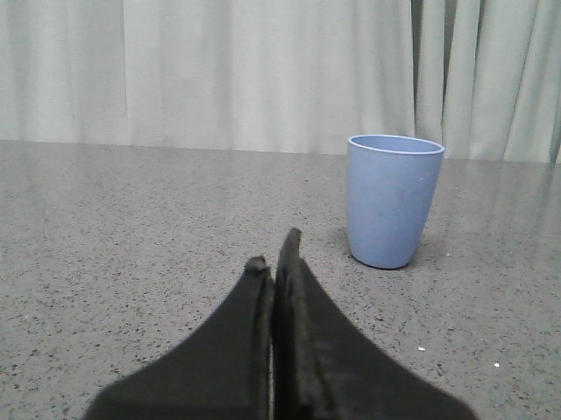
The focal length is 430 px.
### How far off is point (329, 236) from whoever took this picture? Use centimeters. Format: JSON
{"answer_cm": 43.5}

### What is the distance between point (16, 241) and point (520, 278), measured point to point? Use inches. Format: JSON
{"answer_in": 17.4}

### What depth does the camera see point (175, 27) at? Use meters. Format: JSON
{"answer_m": 0.714}

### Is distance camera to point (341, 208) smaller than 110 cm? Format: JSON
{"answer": true}

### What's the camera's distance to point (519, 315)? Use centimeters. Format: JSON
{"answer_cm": 31.5}

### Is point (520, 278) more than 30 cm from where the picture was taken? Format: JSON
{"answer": true}

